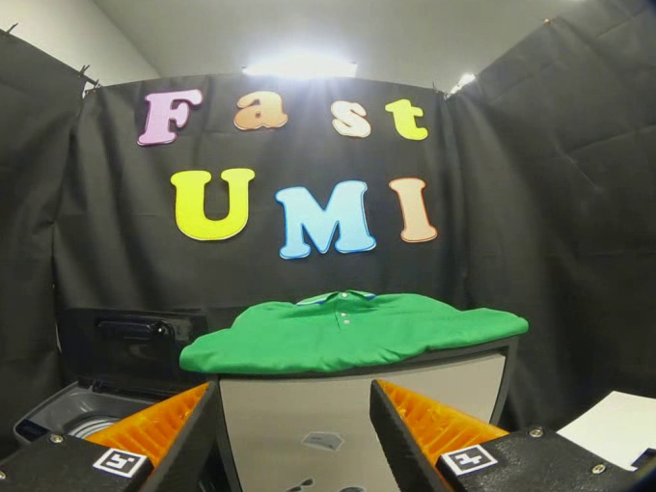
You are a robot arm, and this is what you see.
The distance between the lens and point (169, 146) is 113 centimetres.
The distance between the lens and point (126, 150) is 105 centimetres.
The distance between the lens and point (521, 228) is 98 centimetres.
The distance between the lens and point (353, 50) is 254 centimetres.
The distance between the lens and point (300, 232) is 117 centimetres.
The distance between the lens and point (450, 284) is 120 centimetres.
